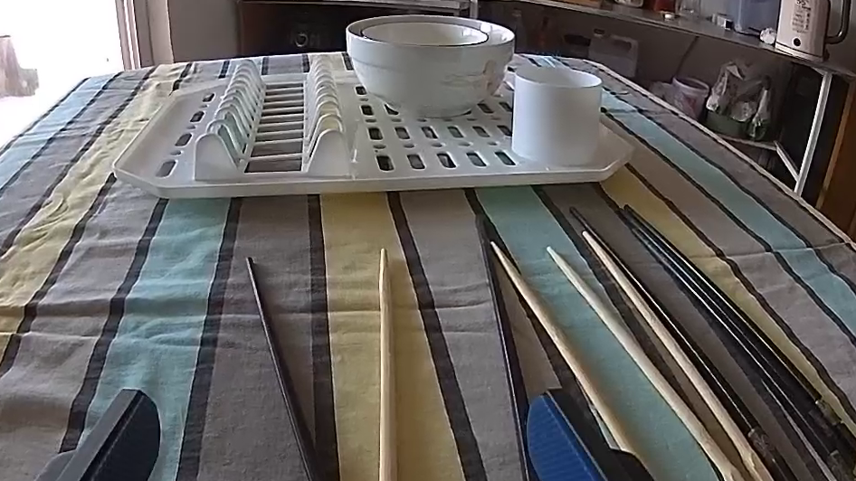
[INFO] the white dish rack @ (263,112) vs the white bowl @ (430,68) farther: white dish rack
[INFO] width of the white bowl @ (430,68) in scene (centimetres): 13.3
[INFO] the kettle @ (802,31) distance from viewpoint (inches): 38.2
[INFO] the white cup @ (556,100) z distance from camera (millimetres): 363
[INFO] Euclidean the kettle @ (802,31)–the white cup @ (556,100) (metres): 1.254
